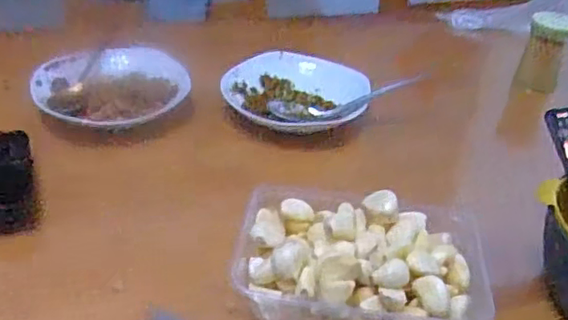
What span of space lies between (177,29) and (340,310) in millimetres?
1020

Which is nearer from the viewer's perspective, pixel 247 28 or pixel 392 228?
pixel 392 228

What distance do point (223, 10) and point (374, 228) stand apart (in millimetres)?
939

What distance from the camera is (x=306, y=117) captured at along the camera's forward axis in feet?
2.075

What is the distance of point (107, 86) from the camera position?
62.9 centimetres

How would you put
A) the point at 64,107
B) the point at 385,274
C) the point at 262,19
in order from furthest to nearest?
1. the point at 262,19
2. the point at 64,107
3. the point at 385,274

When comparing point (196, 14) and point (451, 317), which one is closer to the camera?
point (451, 317)

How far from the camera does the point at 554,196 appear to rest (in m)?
0.444

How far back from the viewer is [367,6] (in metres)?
1.133

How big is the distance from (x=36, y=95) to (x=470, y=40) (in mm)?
609

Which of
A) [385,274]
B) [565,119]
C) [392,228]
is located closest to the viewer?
[385,274]

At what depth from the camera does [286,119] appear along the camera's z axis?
0.627m

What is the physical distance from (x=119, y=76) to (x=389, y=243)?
1.198 ft

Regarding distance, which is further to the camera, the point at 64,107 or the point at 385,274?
the point at 64,107

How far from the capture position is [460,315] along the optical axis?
1.244 ft

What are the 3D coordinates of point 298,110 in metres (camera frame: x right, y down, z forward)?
(0.015, -0.052, 0.636)

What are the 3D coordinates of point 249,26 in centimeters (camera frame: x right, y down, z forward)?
(-7.1, -27.9, 126.3)

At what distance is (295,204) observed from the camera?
436mm

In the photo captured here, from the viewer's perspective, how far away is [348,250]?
0.402 metres

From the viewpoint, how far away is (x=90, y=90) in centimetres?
62.2

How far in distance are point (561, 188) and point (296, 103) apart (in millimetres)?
281

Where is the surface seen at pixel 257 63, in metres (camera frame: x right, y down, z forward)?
(-0.029, -0.108, 0.684)

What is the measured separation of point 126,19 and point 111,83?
694 mm
